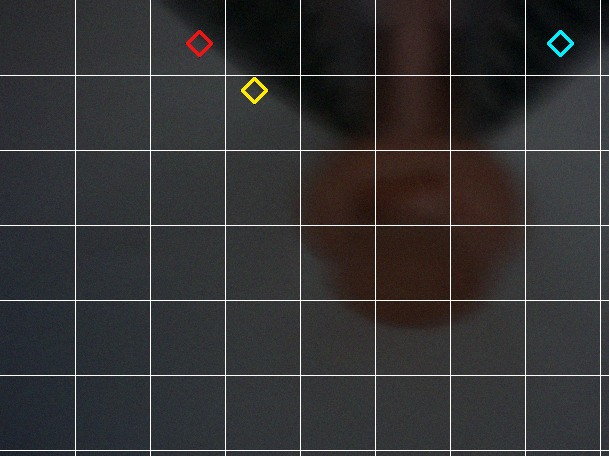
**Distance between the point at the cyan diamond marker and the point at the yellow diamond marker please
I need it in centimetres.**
7.5cm

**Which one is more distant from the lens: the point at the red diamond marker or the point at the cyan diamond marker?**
the point at the red diamond marker

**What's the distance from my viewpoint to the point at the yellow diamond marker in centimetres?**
11.9cm

